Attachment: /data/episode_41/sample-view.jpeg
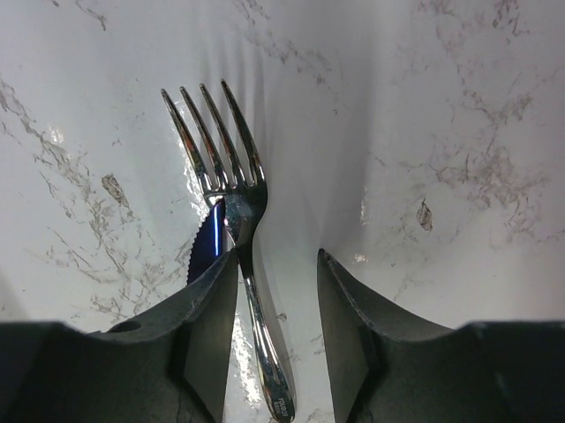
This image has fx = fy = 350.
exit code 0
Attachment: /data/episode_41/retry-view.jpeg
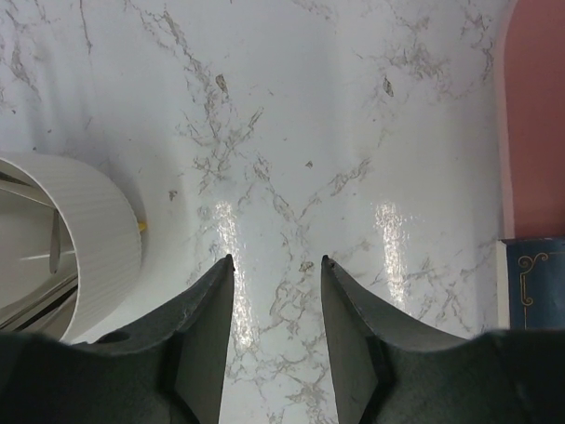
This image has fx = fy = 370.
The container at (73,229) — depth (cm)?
Looks like 22.2 cm.
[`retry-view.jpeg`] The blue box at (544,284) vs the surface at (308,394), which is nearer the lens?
That would be the blue box at (544,284).
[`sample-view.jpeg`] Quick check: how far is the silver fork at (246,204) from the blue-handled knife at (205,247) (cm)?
Around 2.8 cm, point to point.
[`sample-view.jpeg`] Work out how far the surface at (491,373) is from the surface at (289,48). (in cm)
11.1 cm or so.
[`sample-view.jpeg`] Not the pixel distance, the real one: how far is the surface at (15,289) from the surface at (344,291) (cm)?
The distance is about 17.0 cm.
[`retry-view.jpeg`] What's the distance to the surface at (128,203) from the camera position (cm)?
Around 29.8 cm.
